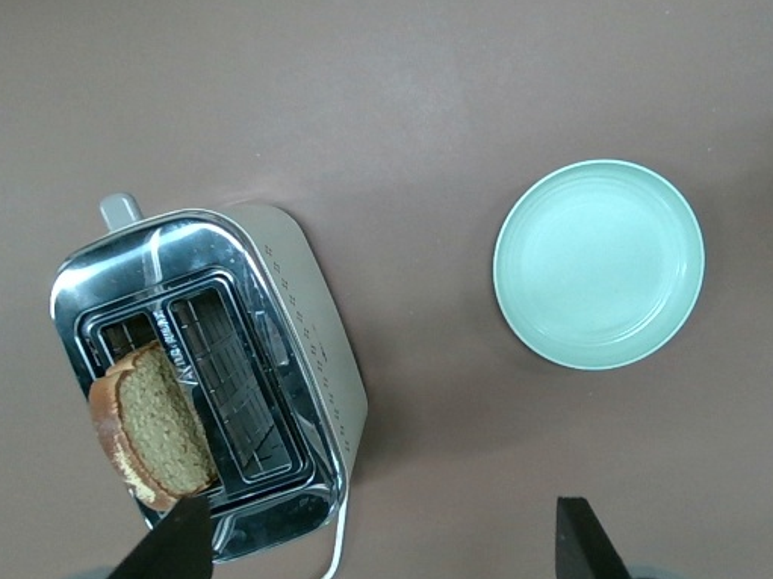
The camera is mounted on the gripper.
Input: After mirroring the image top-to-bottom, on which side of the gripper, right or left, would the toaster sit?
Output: left
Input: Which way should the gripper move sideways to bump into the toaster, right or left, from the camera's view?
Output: left
